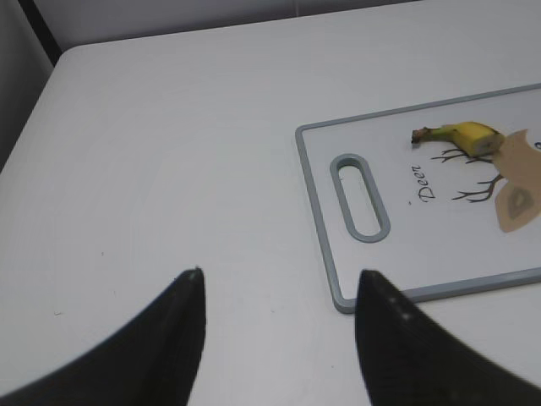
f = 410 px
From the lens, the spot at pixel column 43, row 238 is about 43.2 centimeters away.
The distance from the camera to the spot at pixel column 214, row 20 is 68.8 centimeters.
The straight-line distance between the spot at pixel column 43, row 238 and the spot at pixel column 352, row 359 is 32.8 centimeters.
